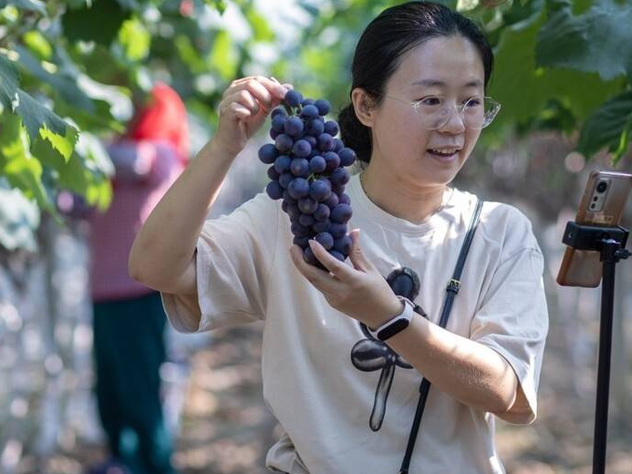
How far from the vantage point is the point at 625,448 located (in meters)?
7.00

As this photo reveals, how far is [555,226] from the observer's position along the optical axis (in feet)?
31.4

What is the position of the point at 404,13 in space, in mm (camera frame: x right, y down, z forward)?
(150, -379, 1895)

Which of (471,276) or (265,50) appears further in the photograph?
(265,50)

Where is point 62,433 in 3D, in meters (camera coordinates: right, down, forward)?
(-1.48, 1.14, 6.63)

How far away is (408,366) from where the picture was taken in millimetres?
1905

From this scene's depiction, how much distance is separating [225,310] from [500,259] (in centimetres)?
48

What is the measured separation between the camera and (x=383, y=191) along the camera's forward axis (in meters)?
1.97

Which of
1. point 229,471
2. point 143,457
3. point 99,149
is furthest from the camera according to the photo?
point 229,471

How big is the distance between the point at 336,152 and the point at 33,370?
7.64 meters

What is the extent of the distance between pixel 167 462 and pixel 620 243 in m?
3.64

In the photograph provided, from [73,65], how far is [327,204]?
1.75 meters

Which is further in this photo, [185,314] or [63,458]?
[63,458]

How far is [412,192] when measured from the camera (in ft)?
6.39

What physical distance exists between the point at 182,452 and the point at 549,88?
4.68 metres

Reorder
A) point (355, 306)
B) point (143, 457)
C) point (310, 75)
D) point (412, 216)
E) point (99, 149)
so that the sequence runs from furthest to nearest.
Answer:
point (310, 75)
point (143, 457)
point (99, 149)
point (412, 216)
point (355, 306)

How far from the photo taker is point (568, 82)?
2.58 meters

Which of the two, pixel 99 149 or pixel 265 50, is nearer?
pixel 99 149

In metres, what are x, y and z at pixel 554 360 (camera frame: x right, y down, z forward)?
(2.11, 1.10, 10.08)

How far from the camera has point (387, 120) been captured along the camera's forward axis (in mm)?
1886

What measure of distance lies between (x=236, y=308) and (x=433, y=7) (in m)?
0.62

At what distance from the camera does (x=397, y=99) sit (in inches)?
73.3

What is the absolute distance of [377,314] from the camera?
1.67 meters
